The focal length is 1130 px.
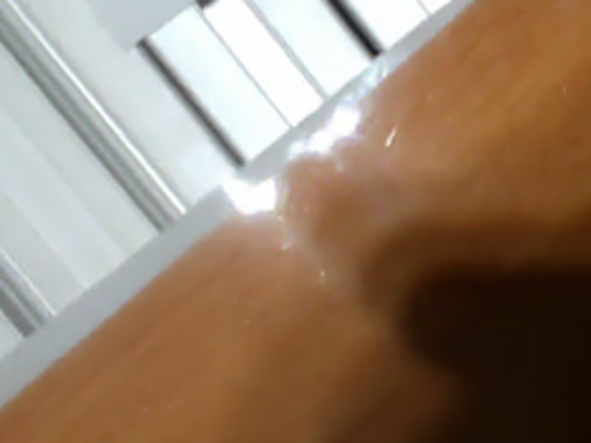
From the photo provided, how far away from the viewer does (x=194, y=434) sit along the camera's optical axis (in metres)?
0.303

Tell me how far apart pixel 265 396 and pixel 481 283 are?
6.5cm

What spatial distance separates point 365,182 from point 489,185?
3.3 centimetres

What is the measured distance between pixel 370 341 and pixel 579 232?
0.206 ft

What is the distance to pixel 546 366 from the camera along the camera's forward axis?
299mm

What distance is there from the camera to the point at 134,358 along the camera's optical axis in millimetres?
304

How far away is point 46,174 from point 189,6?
5.8 cm

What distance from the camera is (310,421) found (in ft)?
0.991

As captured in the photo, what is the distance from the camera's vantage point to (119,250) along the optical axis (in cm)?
30.4

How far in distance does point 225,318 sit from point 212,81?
0.062 metres

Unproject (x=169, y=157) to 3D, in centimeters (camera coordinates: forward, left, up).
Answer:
(30.3, 3.3, 1.7)

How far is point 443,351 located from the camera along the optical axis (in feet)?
0.985

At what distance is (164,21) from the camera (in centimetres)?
30.2

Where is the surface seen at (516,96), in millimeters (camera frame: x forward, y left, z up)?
(298, -58, 33)

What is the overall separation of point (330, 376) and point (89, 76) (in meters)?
0.101

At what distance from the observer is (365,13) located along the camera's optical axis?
0.300 m

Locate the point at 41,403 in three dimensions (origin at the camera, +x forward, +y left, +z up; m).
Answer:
(0.305, 0.067, -0.048)

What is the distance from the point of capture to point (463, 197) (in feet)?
0.981
